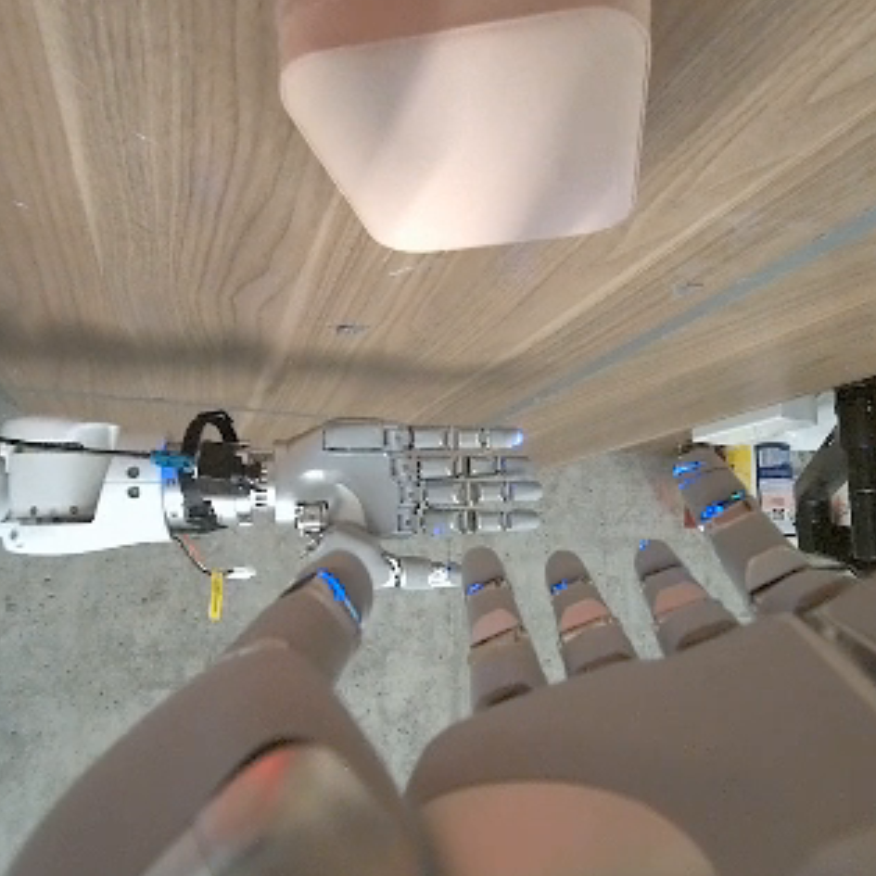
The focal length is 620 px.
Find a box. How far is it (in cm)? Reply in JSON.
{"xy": [463, 104], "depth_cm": 16.4}
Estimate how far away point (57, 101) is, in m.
0.231
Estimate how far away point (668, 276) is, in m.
0.374
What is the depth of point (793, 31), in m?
0.205
